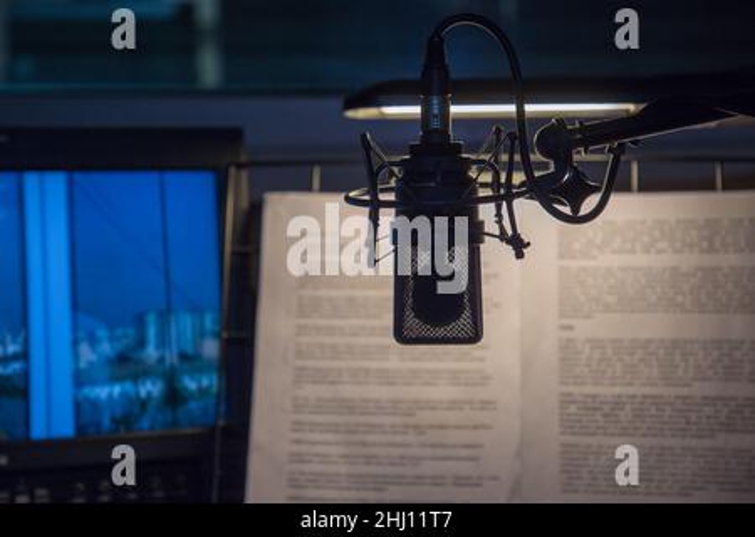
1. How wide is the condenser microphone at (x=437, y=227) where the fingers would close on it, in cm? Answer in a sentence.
The condenser microphone at (x=437, y=227) is roughly 5.1 centimetres across.
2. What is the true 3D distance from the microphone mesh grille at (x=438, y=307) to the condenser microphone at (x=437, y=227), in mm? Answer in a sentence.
The direct distance between the microphone mesh grille at (x=438, y=307) and the condenser microphone at (x=437, y=227) works out to 52 millimetres.
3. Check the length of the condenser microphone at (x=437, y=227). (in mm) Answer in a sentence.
Judging from the image, the condenser microphone at (x=437, y=227) is about 180 millimetres long.
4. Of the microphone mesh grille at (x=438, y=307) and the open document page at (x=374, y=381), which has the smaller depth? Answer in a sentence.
Weighing the microphone mesh grille at (x=438, y=307) against the open document page at (x=374, y=381) for camera distance, the nearer is the microphone mesh grille.
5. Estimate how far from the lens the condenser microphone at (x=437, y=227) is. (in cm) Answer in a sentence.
The camera sees the condenser microphone at (x=437, y=227) at a depth of 86.9 centimetres.
